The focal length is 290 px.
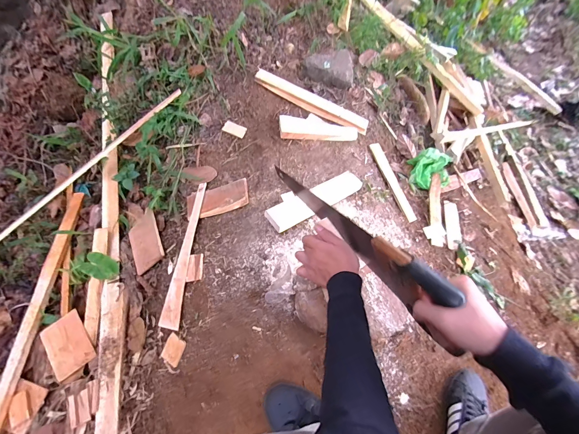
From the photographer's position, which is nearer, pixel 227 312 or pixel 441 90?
pixel 227 312

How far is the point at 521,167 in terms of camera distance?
142.5 cm

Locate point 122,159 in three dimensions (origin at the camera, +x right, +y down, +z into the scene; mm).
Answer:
(-584, -201, 998)

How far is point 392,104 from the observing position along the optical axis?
1.14 metres

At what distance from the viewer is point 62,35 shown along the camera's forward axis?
146.7cm

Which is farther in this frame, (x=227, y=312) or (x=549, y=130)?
(x=549, y=130)

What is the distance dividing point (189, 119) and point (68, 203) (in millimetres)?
568

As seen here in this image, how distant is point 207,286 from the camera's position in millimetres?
712

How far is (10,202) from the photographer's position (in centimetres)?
108.4

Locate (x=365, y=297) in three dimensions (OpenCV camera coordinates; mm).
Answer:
(145, 153, 545)

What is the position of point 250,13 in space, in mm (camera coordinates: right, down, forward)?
(-137, -714, 1002)

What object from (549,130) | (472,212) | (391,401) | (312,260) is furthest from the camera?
(549,130)

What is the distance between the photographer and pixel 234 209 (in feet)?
2.61

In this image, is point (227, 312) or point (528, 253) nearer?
point (227, 312)

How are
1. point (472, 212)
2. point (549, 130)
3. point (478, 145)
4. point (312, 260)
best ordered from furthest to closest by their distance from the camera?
point (549, 130), point (478, 145), point (472, 212), point (312, 260)

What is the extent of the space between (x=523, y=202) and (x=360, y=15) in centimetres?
108.5

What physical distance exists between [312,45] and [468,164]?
80.9 cm

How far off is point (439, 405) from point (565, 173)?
5.201 feet

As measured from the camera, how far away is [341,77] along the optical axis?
968 millimetres

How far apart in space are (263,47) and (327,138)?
0.41 metres

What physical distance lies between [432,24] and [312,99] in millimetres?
1018

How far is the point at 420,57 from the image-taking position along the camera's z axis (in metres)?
1.18

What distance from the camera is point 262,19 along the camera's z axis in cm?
101.1
